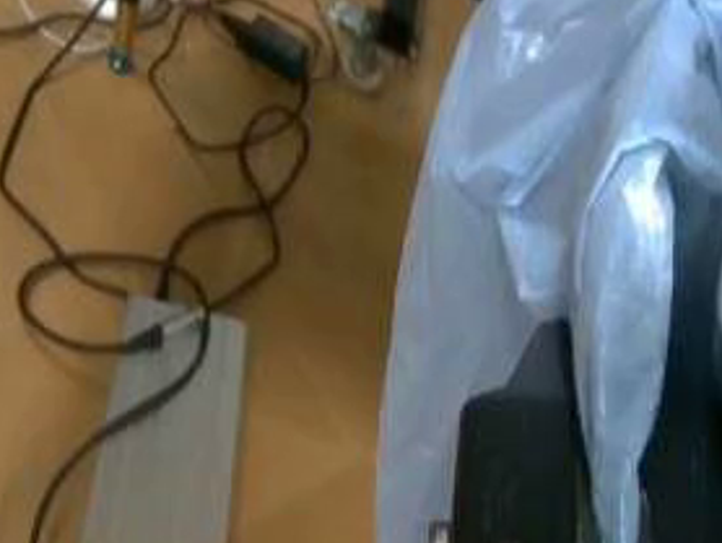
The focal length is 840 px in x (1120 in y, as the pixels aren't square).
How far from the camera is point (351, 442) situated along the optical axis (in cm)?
103.4

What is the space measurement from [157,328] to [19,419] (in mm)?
156

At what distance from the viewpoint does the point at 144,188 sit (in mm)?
1161

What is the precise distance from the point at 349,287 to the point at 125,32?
0.394 meters

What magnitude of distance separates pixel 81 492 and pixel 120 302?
0.659 ft

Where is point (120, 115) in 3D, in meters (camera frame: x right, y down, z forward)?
(-0.312, -0.152, 1.215)

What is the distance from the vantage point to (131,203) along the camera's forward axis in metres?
1.142

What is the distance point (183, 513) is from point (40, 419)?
0.173m

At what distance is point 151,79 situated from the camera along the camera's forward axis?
4.164ft

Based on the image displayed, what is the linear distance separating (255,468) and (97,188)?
357 mm

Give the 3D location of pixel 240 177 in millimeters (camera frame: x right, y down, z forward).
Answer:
(-159, -93, 1219)

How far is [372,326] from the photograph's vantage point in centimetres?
114.3

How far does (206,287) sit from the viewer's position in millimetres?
1104

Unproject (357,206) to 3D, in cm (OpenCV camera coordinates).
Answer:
(-0.1, -6.8, 125.6)

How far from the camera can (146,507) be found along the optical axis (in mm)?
900

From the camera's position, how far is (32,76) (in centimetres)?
120.7

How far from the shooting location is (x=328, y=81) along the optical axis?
1380 mm
